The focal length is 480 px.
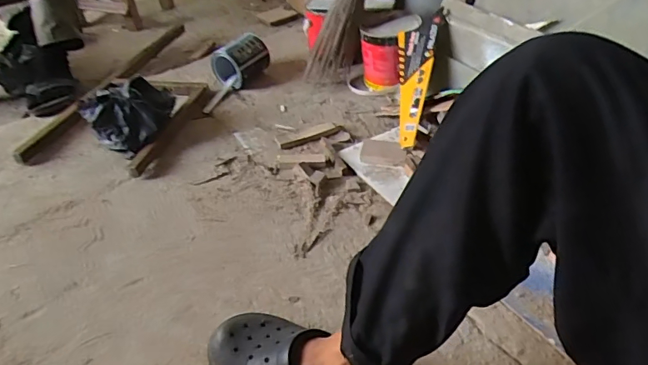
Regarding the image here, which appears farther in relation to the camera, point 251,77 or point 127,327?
point 251,77

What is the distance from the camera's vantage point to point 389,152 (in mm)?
1023

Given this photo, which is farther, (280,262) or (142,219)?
(142,219)

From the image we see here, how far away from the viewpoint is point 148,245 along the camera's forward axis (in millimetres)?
897

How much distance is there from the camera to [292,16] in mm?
1742

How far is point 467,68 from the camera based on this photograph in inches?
42.08

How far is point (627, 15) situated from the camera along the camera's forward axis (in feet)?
2.743

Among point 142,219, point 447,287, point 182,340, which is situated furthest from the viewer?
point 142,219

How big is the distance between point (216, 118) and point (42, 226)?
46.3 cm

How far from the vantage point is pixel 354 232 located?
888 mm

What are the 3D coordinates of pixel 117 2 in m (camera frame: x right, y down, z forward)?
(-0.716, -0.623, 1.662)

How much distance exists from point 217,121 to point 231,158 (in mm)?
178

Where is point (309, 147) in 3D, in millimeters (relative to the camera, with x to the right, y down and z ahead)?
(-33, -78, 1082)

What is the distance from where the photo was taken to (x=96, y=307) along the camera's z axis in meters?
0.802

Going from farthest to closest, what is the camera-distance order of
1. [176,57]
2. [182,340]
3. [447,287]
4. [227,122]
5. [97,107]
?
[176,57], [227,122], [97,107], [182,340], [447,287]

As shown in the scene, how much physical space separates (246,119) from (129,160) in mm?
294

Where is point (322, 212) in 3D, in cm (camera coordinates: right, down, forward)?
(-0.2, 5.9, 92.9)

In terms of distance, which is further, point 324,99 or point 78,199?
point 324,99

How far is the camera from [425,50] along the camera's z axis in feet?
3.561

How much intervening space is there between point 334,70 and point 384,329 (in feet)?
2.991

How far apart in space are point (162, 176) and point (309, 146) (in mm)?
335

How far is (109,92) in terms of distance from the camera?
1062 millimetres

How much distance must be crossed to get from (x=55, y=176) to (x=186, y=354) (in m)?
0.603
